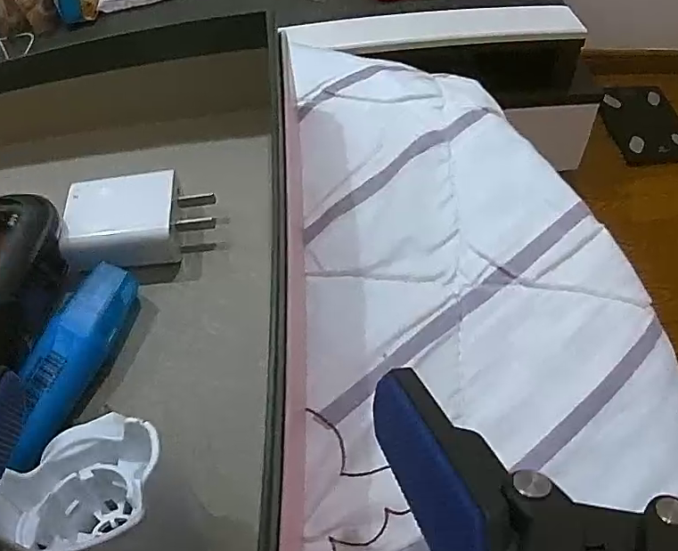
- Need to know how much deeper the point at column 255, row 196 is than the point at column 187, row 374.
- It's 4.3 cm farther away.
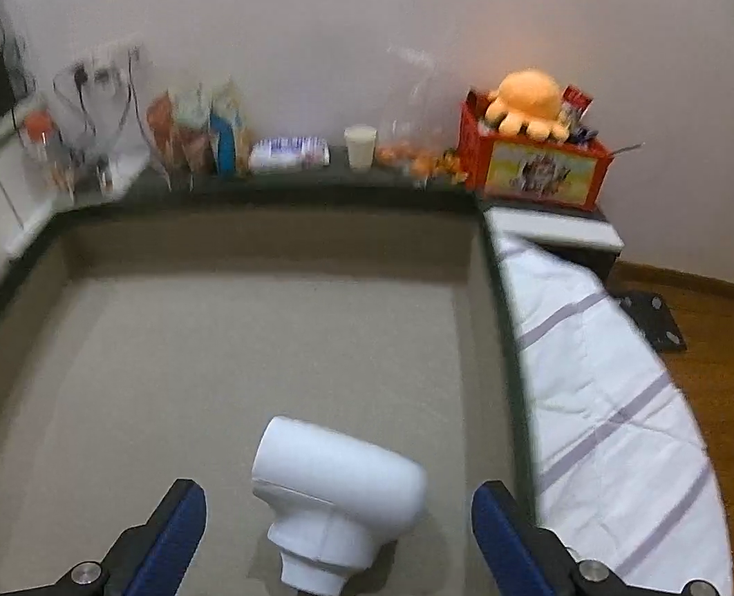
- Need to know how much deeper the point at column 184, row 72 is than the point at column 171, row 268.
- It's 64.7 cm farther away.
